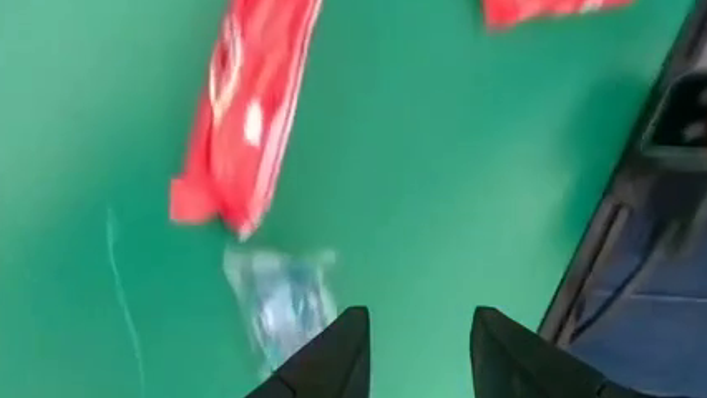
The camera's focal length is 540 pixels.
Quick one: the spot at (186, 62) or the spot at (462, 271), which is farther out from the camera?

The spot at (462, 271).

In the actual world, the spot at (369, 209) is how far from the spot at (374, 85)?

4.7 cm.

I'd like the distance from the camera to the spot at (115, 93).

17.0 cm.

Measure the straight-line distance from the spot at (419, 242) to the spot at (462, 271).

2.6 cm.

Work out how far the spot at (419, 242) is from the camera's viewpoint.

21.9 cm.

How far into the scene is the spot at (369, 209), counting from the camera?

20.8 cm.

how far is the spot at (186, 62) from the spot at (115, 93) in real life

2.5 cm.

